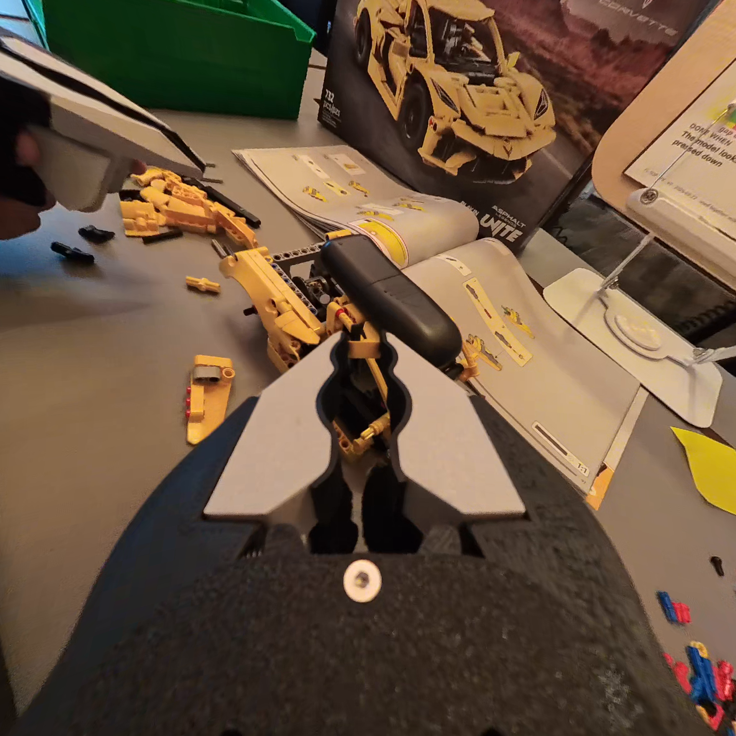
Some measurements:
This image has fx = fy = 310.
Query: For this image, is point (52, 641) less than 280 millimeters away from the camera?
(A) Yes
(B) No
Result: (A)
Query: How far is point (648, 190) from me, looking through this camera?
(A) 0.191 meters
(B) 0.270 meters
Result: (B)
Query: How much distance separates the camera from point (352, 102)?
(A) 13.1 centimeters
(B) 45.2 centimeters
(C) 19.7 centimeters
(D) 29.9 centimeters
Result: (B)
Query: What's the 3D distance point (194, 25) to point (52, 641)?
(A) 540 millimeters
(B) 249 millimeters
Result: (A)
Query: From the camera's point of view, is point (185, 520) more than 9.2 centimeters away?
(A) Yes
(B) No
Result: (B)
